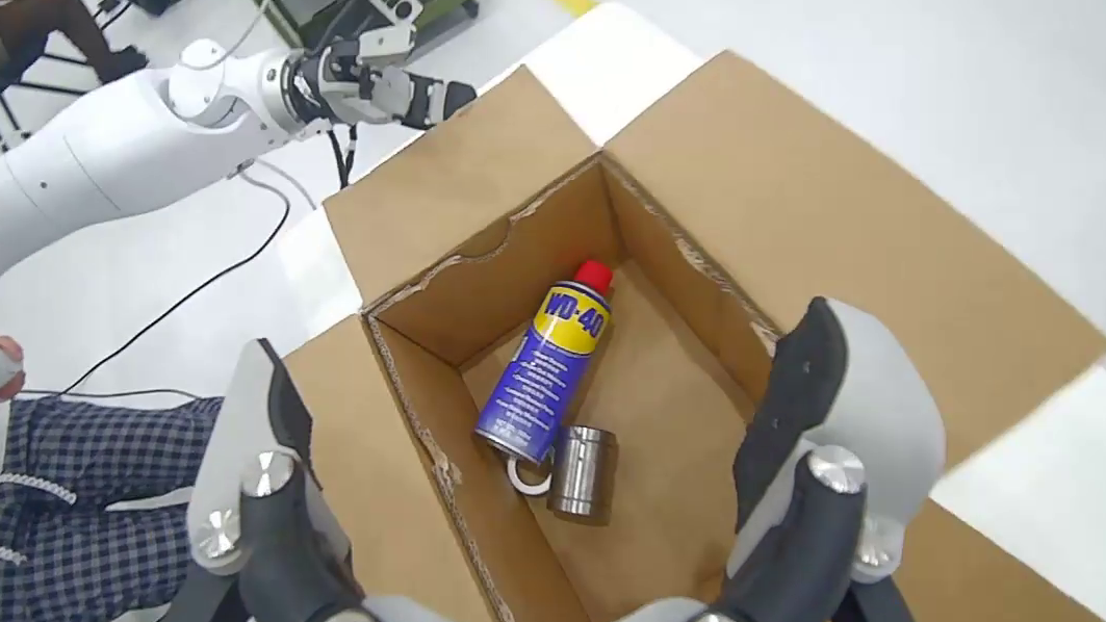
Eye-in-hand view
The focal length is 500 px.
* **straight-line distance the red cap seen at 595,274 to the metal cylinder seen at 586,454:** 17 cm.
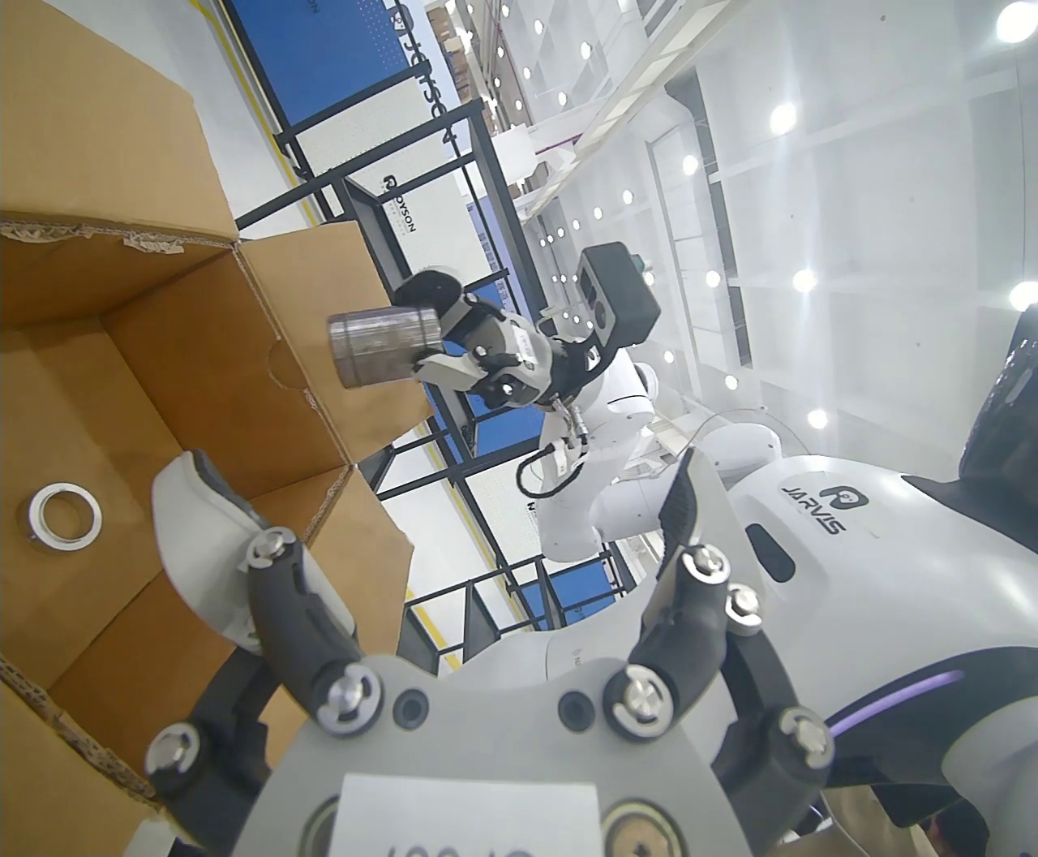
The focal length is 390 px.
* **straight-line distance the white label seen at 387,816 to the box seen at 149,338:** 45 cm.
